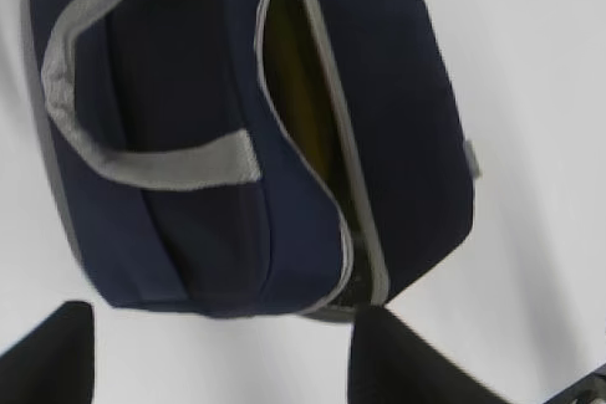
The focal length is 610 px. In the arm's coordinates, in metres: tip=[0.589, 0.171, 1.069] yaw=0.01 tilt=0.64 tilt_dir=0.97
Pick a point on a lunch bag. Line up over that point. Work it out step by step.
Lunch bag: pixel (191, 108)
Going straight down, the gripper lands at: (37, 308)
Gap right in the picture ≈ 0.029 m
Gap up in the picture ≈ 0.083 m
Picture right, in the arm's axes = (cos(yaw), sin(yaw)) = (cos(0.01), sin(0.01)) = (1.000, 0.010)
Picture up, in the arm's axes = (-sin(yaw), cos(yaw)) = (-0.010, 1.000)
Move = gap right × picture right + gap up × picture up = 0.029 × (1.000, 0.010) + 0.083 × (-0.010, 1.000) = (0.028, 0.083) m
New position = tip + move = (0.589, 0.171) + (0.028, 0.083) = (0.617, 0.254) m
Length of the move = √(0.028² + 0.083²) = 0.088 m
Lined up before the move (within 0.02 m)? 0.088 ≥ 0.02, so no
